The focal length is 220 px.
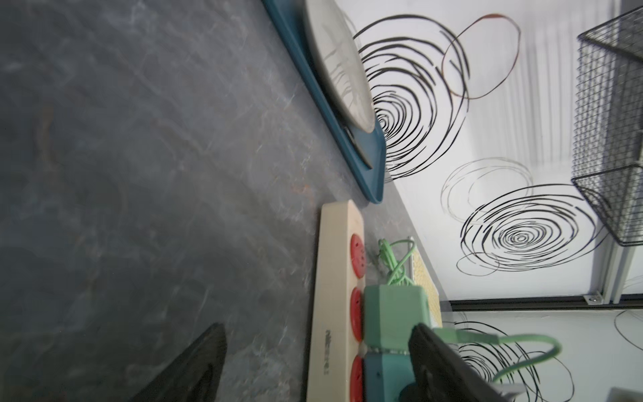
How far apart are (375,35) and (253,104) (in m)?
0.341

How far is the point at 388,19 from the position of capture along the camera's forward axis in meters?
0.385

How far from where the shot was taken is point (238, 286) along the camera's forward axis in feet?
0.430

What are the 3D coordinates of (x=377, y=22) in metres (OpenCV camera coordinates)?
(0.101, -0.295, 0.390)

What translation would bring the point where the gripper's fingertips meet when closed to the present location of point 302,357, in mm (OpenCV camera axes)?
(-12, 52, 65)

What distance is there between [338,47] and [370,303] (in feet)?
1.162

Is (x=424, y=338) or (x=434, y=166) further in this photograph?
(x=434, y=166)

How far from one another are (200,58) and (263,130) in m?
0.058

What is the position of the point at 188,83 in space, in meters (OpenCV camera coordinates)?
(-0.079, -0.067, 0.134)

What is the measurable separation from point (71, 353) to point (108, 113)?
3.45 inches

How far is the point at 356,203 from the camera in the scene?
311 millimetres

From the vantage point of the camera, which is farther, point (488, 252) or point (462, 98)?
point (488, 252)

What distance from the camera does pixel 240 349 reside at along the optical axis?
123mm

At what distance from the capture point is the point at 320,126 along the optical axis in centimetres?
27.0

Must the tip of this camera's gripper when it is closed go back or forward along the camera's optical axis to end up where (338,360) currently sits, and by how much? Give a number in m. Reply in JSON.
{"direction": "forward", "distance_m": 0.055}

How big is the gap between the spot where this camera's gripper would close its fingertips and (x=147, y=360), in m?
0.070

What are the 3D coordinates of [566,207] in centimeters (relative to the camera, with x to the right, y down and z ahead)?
(58.6, 0.8, 53.0)

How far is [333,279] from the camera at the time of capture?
179 mm

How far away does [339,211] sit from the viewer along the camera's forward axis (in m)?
0.207

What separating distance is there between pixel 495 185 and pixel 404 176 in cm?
21.2

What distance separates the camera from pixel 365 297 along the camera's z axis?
179 millimetres

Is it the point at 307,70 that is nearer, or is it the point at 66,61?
the point at 66,61

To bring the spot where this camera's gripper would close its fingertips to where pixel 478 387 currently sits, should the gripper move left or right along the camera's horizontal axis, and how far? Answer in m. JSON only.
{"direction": "right", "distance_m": 0.043}

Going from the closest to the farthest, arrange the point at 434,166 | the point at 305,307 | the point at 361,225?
the point at 305,307 → the point at 361,225 → the point at 434,166

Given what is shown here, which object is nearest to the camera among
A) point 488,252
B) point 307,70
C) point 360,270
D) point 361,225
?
point 360,270

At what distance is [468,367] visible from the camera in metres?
0.068

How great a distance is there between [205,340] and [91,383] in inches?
1.55
